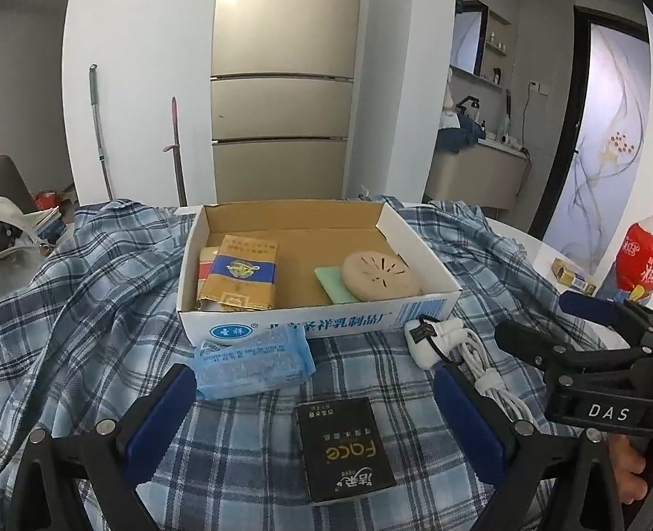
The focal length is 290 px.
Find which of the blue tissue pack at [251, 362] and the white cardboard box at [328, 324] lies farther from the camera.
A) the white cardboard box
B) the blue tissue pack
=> A
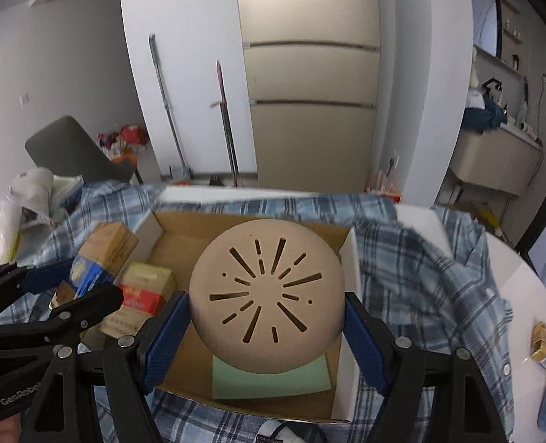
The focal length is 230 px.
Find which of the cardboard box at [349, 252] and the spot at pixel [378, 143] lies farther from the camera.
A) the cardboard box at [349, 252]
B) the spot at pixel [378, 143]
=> B
